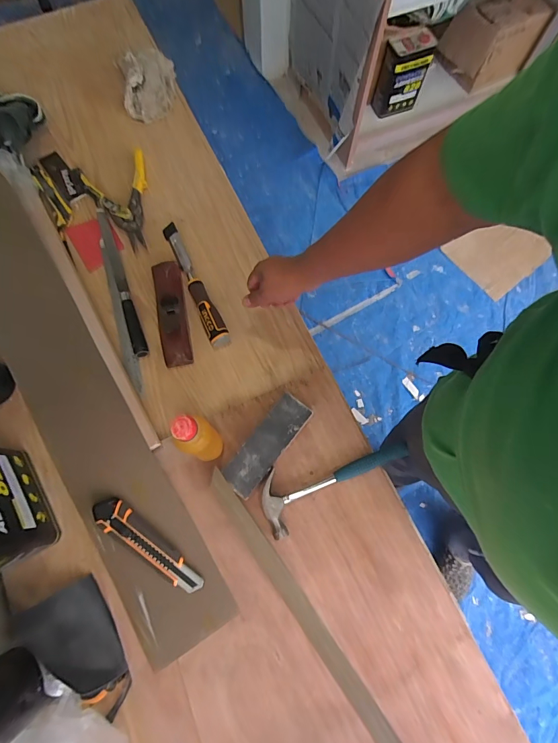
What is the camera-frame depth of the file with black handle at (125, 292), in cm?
70.8
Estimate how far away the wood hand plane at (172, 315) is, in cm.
67.4
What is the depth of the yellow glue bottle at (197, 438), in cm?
53.8
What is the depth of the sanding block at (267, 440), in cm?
61.5
